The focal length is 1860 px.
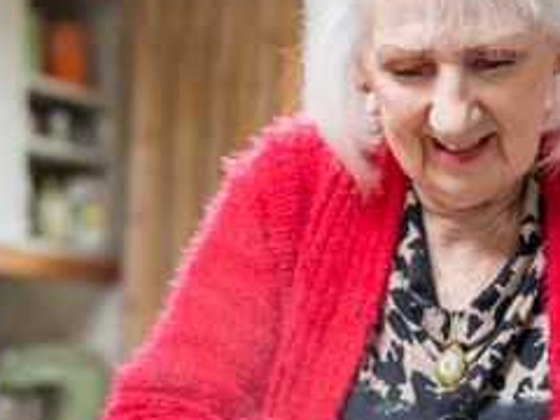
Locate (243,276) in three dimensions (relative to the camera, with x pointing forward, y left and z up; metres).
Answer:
(1.60, 0.03, -0.06)

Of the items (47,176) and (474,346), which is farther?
(47,176)

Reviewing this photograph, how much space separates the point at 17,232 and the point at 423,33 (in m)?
3.06

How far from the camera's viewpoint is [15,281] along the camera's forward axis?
5105 mm

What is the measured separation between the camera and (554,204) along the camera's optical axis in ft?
5.16

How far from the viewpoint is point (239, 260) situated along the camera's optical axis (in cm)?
161

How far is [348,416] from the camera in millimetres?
1576

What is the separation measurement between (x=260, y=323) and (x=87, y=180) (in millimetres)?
3323

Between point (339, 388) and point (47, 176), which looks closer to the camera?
point (339, 388)

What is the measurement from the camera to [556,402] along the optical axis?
1.51 metres

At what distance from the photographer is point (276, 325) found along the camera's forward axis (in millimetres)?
1610

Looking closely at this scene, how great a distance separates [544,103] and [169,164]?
11.2 feet

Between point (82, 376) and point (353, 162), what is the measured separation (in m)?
3.13

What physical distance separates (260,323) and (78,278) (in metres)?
3.23

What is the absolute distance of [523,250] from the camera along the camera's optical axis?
1.60 m

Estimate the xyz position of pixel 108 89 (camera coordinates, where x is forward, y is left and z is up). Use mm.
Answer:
(4977, 452, 317)

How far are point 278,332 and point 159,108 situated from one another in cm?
332

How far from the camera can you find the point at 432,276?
5.30 feet

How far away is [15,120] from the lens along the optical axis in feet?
14.5

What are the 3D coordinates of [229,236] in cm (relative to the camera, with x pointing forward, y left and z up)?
(163, 4, -2)
